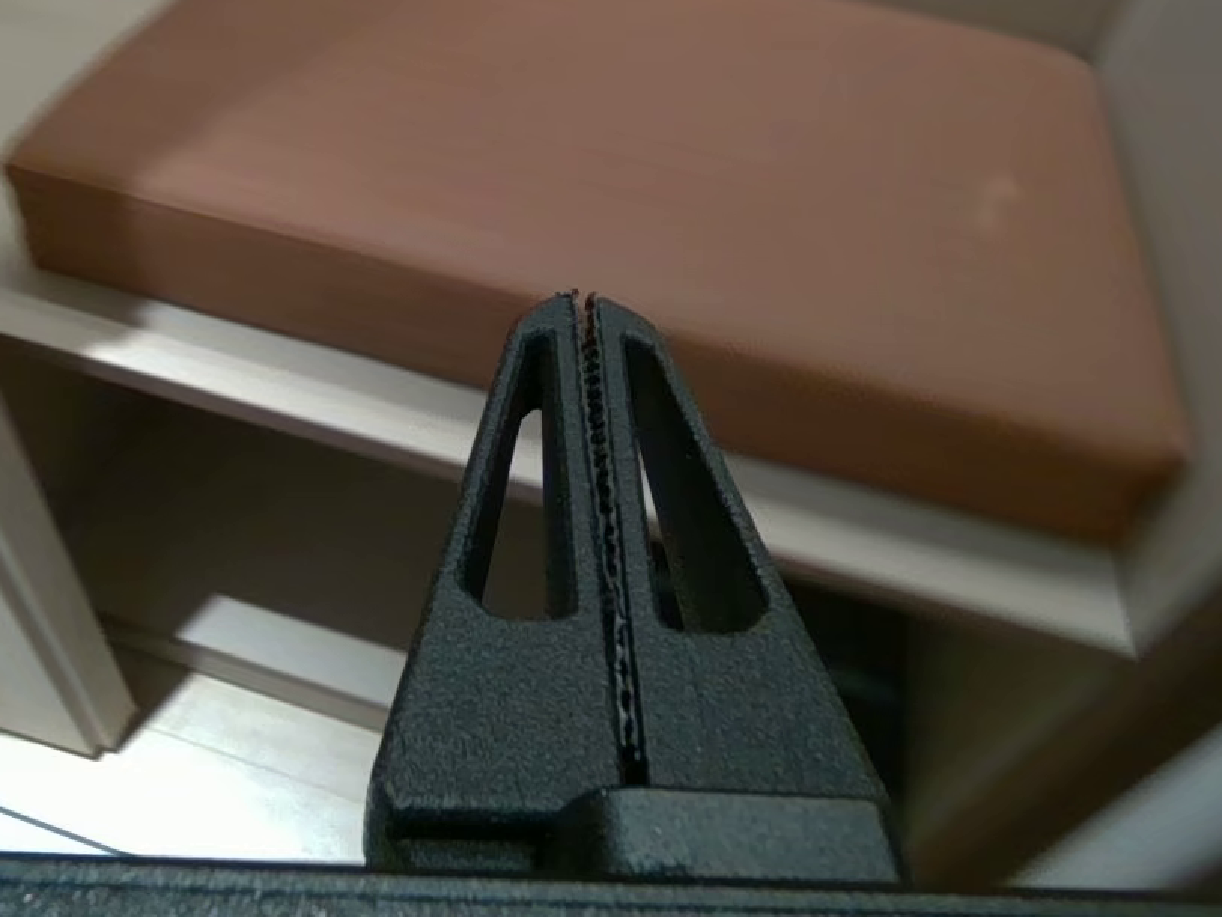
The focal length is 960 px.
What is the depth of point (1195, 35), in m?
0.582
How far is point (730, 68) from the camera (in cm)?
65.8
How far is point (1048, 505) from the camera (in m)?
0.505
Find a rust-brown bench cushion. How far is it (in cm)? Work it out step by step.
Pixel: (604, 148)
Edges: (115, 50), (1157, 318)
Size in the image = sqrt((1157 - 115)^2 + (318 - 50)^2) = 1076 px
Real size: about 64.3 cm
Depth = focal length * real size / size in the image = 960 * 64.3 / 1076 = 57.4 cm
